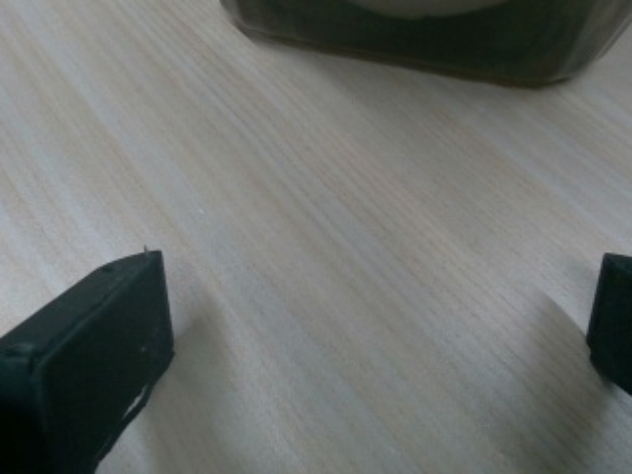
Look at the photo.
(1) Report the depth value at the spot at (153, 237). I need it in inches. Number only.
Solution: 4.4
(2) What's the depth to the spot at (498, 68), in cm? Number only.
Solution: 12.3
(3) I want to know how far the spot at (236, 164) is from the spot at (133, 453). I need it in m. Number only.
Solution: 0.073
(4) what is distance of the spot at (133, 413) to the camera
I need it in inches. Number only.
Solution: 3.6
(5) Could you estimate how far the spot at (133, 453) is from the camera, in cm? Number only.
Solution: 8.9
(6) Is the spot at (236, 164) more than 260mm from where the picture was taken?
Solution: No.
